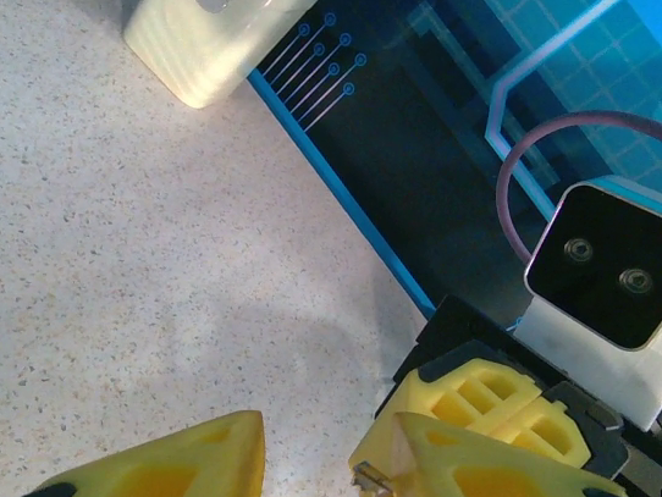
> At what distance from the camera does point (94, 363) appear?
Close to 0.302 m.
> In this image, is point (225, 215) over 0.2 m away from the camera?
Yep.
> Which is nearer to the camera, would you say: point (225, 79) or point (562, 314)?
Point (562, 314), it seems.
> Quick one: depth of point (597, 272)?
Depth: 0.150 m.
